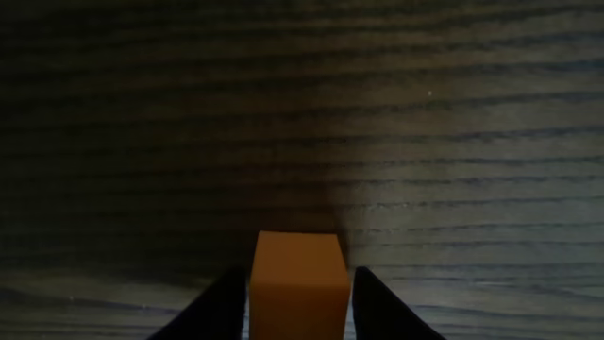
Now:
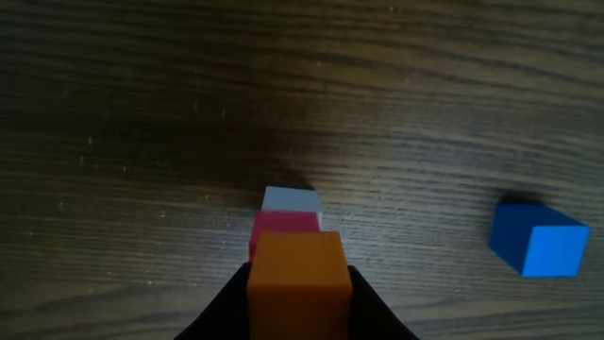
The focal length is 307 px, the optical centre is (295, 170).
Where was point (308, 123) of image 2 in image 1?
out of view
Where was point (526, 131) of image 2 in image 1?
out of view
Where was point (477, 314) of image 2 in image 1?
out of view
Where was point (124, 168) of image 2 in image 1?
out of view
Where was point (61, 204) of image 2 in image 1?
out of view
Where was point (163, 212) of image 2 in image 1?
out of view
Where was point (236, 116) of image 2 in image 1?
out of view
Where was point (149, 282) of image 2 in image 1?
out of view
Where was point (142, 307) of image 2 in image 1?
out of view
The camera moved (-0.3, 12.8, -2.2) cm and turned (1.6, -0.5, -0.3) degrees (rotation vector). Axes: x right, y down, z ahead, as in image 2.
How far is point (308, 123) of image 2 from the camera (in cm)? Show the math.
In image 1: out of view, so can't triangulate
Depth ~ 14.7 cm
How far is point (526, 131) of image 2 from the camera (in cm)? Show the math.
In image 1: out of view, so can't triangulate
Depth ~ 15.1 cm
